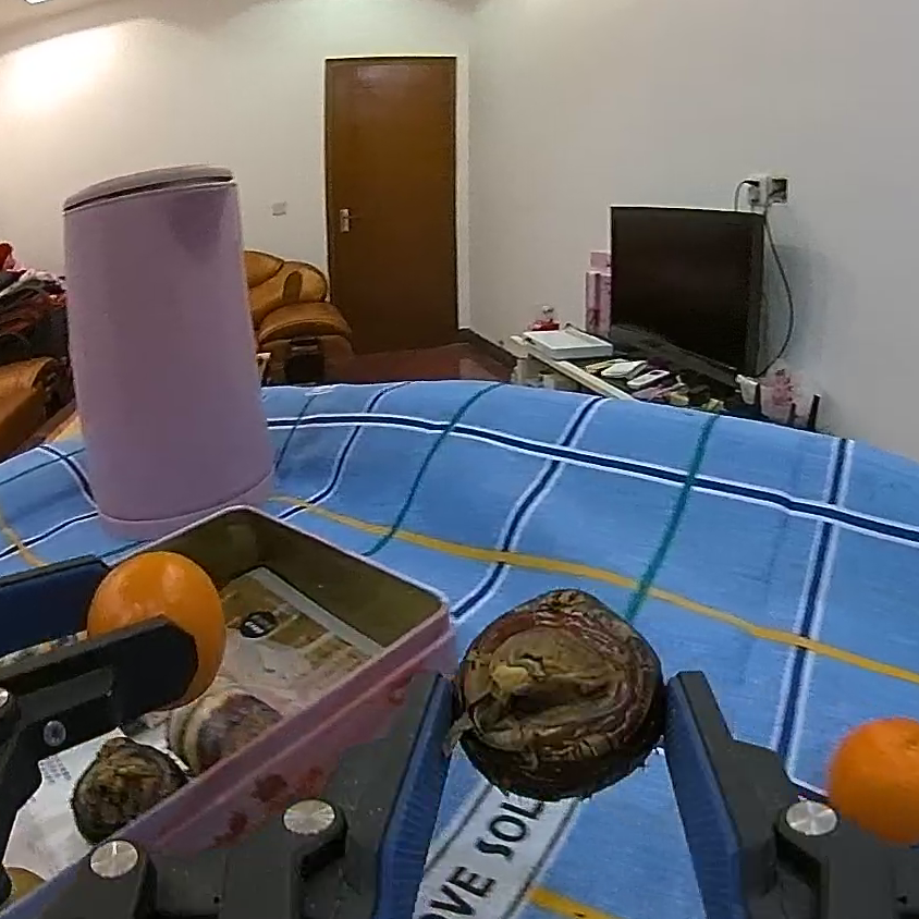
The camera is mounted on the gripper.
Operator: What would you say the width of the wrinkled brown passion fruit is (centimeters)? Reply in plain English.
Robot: From the image, the width of the wrinkled brown passion fruit is estimated at 3.8 centimetres.
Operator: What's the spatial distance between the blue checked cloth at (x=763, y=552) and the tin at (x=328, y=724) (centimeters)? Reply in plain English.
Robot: From the blue checked cloth to the tin it is 21.8 centimetres.
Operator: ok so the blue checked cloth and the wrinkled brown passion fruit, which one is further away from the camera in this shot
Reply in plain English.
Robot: When the blue checked cloth and the wrinkled brown passion fruit are compared by camera distance, the farther is the blue checked cloth.
